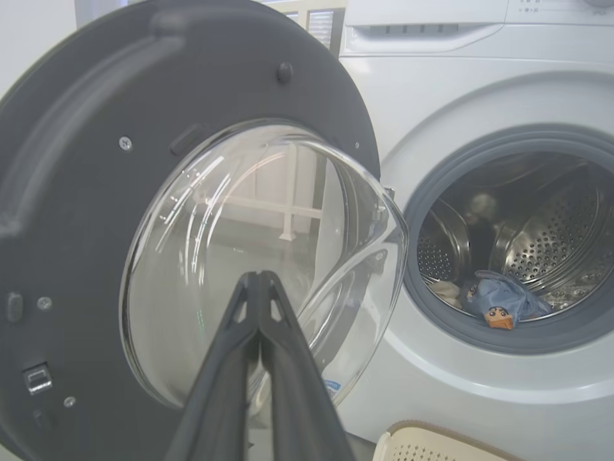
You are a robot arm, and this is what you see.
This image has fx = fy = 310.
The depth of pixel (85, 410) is 174 millimetres.
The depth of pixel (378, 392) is 593 millimetres.
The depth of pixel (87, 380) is 172 millimetres.
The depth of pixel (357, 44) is 412 millimetres.
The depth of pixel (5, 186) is 128 millimetres.
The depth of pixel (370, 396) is 601 millimetres.
